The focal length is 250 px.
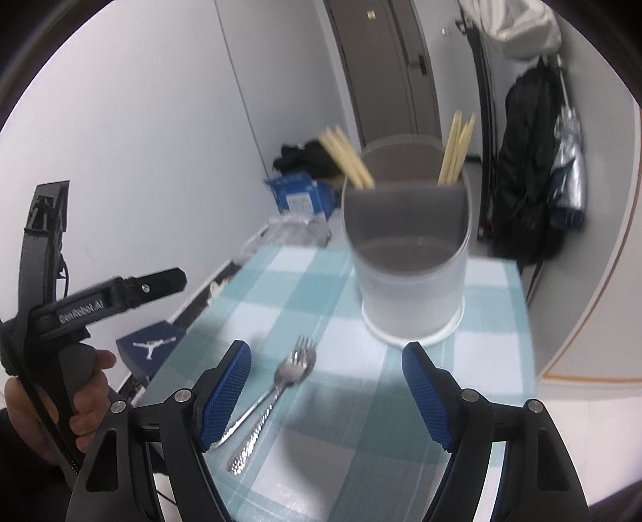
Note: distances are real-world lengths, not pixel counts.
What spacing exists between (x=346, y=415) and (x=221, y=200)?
37.10 inches

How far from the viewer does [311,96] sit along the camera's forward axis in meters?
1.30

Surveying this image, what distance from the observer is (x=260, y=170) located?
1045 millimetres

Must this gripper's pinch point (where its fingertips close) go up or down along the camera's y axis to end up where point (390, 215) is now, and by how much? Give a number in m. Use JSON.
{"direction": "up", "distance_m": 0.075}

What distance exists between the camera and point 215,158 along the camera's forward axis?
82.3 centimetres

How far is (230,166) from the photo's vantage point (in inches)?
35.19

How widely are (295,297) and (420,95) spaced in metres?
1.95

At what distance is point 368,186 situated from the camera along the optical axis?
0.499ft

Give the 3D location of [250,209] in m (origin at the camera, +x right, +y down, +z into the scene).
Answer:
(-0.340, -0.294, 1.028)

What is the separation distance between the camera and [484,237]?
30.03 inches

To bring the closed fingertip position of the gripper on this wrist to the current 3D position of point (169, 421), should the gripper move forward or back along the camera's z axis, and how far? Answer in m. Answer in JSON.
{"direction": "back", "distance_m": 0.075}

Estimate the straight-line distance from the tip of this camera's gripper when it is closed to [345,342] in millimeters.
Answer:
81

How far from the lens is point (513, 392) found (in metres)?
0.14

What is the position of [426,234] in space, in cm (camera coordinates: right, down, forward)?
(6.6, -2.7, 15.1)

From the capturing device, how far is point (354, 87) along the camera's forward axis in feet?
5.12

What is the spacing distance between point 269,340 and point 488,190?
814 mm

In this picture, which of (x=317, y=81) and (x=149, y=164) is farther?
(x=317, y=81)

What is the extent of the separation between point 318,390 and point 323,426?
31 millimetres

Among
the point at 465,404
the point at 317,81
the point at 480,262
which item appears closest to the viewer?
the point at 465,404

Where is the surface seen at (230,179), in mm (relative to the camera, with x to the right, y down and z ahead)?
(-402, -401, 910)

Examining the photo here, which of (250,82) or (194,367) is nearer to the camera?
(194,367)

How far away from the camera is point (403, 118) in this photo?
1594mm

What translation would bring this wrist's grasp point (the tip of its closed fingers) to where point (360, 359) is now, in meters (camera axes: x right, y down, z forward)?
(0.026, 0.032, 0.061)

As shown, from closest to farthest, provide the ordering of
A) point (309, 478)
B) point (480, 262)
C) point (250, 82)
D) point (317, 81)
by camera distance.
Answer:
point (309, 478), point (480, 262), point (250, 82), point (317, 81)

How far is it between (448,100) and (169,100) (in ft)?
5.88

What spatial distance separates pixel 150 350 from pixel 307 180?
90.0cm
